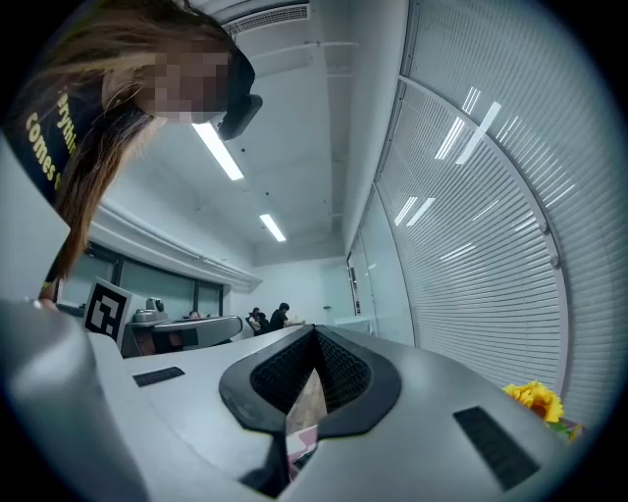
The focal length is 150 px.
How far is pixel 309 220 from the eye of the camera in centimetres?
401.1

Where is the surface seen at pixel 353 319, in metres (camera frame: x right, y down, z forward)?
(0.746, 1.298, 2.697)

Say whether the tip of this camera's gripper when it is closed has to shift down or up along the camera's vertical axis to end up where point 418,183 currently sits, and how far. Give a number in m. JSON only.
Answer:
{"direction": "up", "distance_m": 0.514}

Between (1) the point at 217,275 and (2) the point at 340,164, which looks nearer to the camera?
(2) the point at 340,164

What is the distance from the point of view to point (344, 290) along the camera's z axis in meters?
4.195

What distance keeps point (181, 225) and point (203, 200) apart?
0.763 meters

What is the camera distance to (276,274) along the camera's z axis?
14.719ft

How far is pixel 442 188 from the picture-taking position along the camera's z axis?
63.0cm

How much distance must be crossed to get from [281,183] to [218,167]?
1192 mm

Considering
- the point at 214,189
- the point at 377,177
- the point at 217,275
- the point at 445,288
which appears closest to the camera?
the point at 445,288

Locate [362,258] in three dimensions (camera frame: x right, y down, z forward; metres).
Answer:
(0.861, 0.107, 2.635)

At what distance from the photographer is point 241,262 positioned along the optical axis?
406.6 centimetres

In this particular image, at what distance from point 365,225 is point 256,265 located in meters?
3.694

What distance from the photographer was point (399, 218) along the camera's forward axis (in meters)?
1.156

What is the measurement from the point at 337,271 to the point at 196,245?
3.629 metres

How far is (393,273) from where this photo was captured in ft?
4.554

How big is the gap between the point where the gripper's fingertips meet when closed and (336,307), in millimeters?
4298

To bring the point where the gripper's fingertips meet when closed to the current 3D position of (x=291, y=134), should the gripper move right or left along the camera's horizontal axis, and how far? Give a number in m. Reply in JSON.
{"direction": "left", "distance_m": 0.340}

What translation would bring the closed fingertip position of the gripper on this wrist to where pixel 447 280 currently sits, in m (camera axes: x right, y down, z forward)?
(0.761, 0.109, 0.565)

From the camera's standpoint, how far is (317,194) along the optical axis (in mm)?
3142

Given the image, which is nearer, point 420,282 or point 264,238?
point 420,282

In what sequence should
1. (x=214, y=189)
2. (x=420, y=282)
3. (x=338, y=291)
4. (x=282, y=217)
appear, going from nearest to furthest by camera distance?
(x=420, y=282)
(x=214, y=189)
(x=282, y=217)
(x=338, y=291)

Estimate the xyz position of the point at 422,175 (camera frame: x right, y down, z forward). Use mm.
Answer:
(685, -491, 767)

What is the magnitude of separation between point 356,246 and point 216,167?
3.029 metres

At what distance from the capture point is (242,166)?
2194 mm

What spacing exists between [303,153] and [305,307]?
377.5cm
